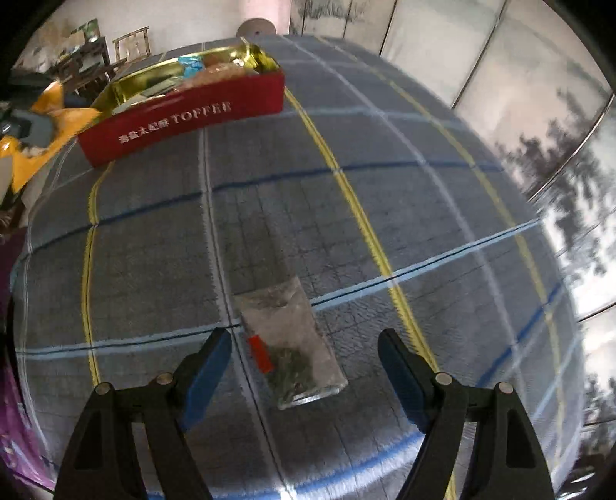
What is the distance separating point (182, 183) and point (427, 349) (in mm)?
225

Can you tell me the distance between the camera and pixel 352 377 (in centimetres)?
12.8

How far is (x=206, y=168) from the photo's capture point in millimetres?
178

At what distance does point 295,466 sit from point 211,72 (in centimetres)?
36.3

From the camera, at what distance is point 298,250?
157mm

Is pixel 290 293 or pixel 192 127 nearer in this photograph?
pixel 290 293

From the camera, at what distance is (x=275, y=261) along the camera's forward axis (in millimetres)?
152

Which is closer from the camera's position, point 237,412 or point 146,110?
point 237,412

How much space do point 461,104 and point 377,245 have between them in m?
0.974

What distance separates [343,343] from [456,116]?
46.4cm

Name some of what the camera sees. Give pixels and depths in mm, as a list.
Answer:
- red label (260,354): 105 mm

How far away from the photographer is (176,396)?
2.52 inches

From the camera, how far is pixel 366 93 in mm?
279

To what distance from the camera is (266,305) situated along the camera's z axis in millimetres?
115

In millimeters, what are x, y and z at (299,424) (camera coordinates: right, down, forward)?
(-2, 90, 113)

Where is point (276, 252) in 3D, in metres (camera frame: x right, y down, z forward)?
(-0.018, -0.009, 0.155)

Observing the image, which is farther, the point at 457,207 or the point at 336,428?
the point at 457,207

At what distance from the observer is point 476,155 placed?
0.262 m
